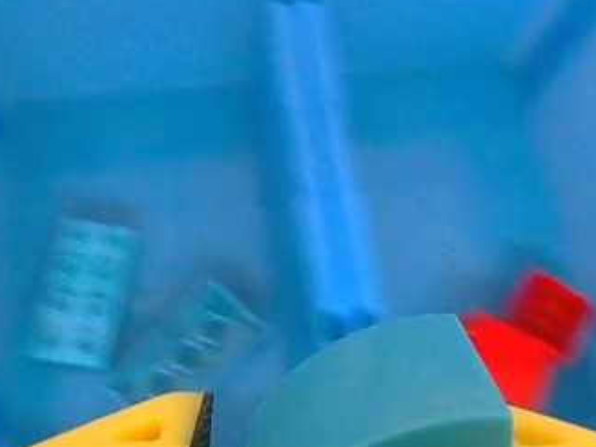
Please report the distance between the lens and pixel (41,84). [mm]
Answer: about 359 millimetres
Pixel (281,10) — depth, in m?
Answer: about 0.278 metres
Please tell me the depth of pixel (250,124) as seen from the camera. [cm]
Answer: about 37.6 centimetres
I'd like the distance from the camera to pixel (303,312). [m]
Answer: about 0.267 metres
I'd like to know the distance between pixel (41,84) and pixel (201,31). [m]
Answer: about 0.088 metres
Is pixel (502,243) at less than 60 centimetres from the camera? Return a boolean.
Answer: true
